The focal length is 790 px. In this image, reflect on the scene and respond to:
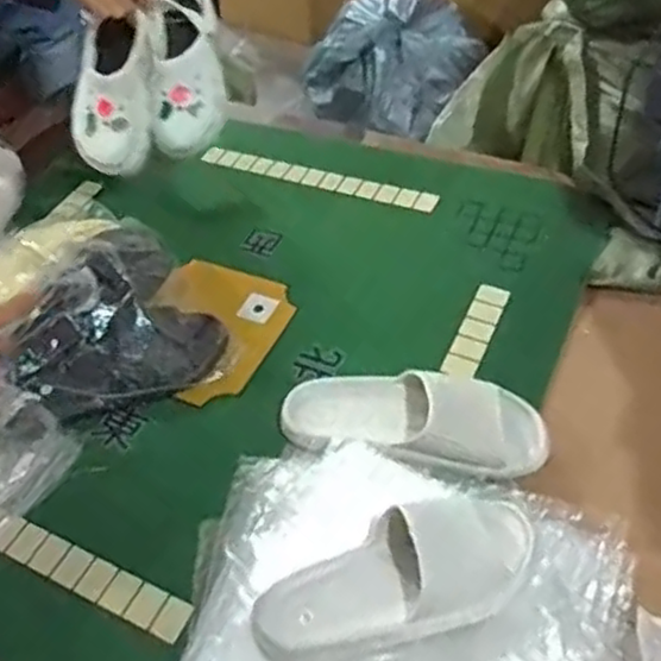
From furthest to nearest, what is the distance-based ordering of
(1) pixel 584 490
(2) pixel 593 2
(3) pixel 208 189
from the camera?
(2) pixel 593 2 → (3) pixel 208 189 → (1) pixel 584 490

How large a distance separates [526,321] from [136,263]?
0.473 meters

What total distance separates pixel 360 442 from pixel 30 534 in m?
0.354

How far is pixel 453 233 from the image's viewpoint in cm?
105.0

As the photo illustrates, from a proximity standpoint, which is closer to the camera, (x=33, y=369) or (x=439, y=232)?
(x=33, y=369)

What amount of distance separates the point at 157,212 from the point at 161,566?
21.27 inches

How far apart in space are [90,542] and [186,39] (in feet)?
2.237

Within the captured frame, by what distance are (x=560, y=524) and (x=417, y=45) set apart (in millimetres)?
1496

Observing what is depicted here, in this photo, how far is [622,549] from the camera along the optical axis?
2.433 ft

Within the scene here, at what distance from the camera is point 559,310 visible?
3.166 feet

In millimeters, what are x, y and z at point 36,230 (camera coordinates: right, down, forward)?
(-391, -133, 1031)

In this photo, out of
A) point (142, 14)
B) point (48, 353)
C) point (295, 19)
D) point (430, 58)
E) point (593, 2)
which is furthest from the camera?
point (295, 19)

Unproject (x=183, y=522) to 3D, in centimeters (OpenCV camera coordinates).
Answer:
(-15.8, 20.6, 86.4)

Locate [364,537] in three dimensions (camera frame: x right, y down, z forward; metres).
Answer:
(0.031, 0.190, 0.748)

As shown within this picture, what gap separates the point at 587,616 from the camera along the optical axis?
2.342 feet

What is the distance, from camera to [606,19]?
1.680 m

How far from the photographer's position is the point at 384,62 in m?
1.980

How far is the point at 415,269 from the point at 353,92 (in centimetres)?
119.6

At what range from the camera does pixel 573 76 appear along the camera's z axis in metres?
1.087

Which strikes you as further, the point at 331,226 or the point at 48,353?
the point at 331,226

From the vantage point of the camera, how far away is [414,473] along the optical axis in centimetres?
80.3

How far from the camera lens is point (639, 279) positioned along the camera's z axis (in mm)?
980

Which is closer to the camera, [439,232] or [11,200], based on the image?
[439,232]
